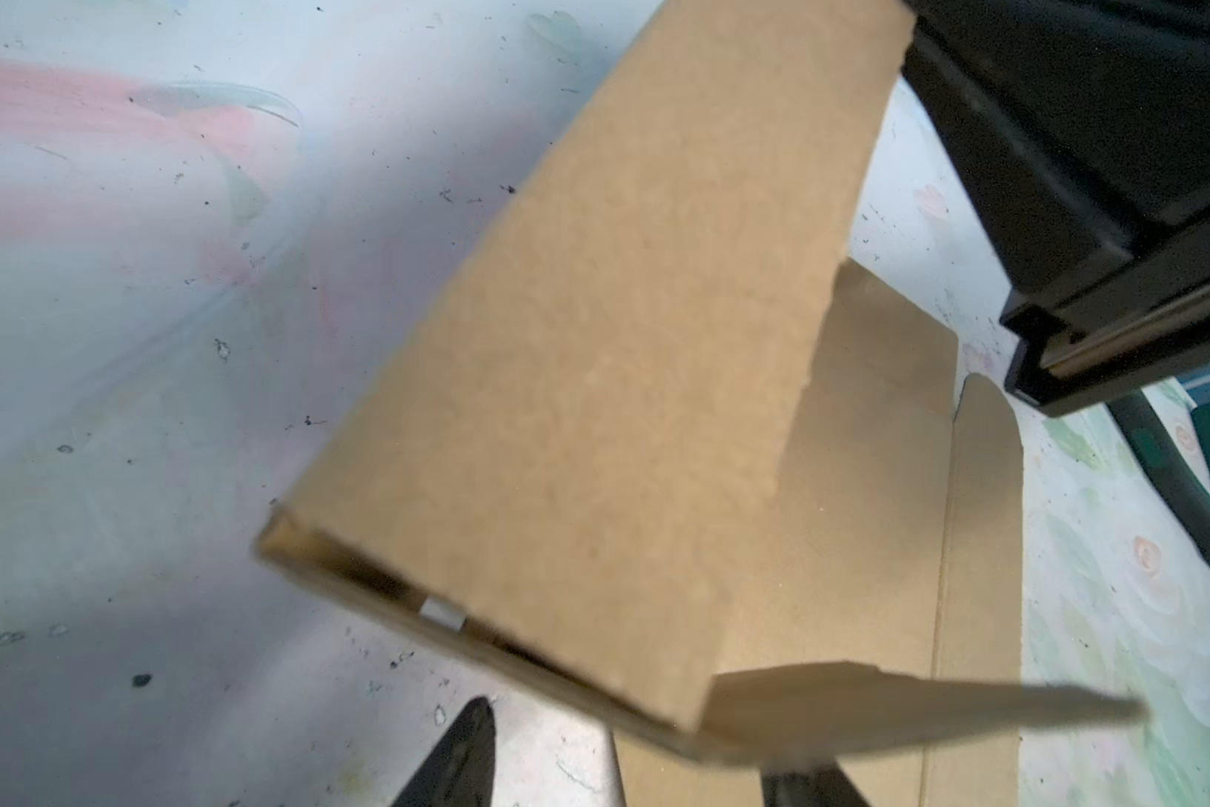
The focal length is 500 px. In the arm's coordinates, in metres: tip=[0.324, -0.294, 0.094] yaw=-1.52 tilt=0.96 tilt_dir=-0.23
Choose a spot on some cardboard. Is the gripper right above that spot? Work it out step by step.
Cardboard: pixel (707, 202)
Where the gripper would land: (520, 702)
Gap right in the picture ≈ -0.009 m, ignoring height (the point only appears right of the landing spot because of the viewpoint)
Gap up in the picture ≈ 0.062 m
Picture right, in the arm's axes = (cos(yaw), sin(yaw)) = (cos(-1.52), sin(-1.52)) = (0.051, -0.999)
Picture up, in the arm's axes = (-sin(yaw), cos(yaw)) = (0.999, 0.051)
Move = gap right · picture right + gap up · picture up = -0.009 · (0.051, -0.999) + 0.062 · (0.999, 0.051) = (0.061, 0.012) m
Goal = tip + move = (0.324, -0.294) + (0.061, 0.012) = (0.385, -0.282) m
Distance to move = √(0.061² + 0.012²) = 0.062 m
Lined up (within 0.02 m)? 0.062 ≥ 0.02, so no
